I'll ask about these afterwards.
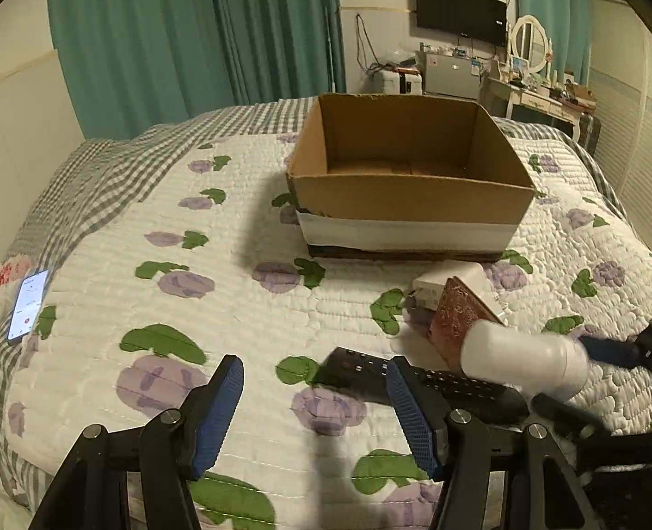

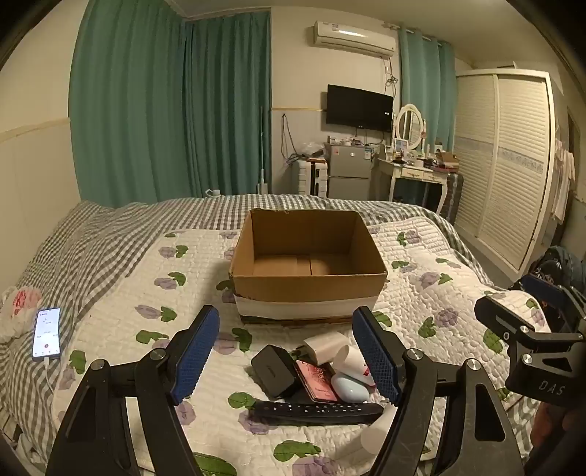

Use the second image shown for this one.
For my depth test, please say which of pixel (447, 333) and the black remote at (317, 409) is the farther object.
Pixel (447, 333).

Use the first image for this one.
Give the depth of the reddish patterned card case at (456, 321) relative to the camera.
~0.196 m.

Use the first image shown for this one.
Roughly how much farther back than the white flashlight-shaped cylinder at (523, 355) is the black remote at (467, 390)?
~0.038 m.

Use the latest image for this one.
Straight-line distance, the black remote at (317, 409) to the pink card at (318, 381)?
~0.042 m.

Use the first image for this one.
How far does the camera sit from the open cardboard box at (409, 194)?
~0.214 m.

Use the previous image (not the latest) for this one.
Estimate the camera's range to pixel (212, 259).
~0.259 m.

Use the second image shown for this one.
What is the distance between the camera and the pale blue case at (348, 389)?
~0.228 m.

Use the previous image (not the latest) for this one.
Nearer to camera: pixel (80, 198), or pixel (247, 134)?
Pixel (80, 198).

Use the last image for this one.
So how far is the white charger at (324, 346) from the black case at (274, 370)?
~0.075 m.

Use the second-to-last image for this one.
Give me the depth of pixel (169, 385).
~0.118 m.

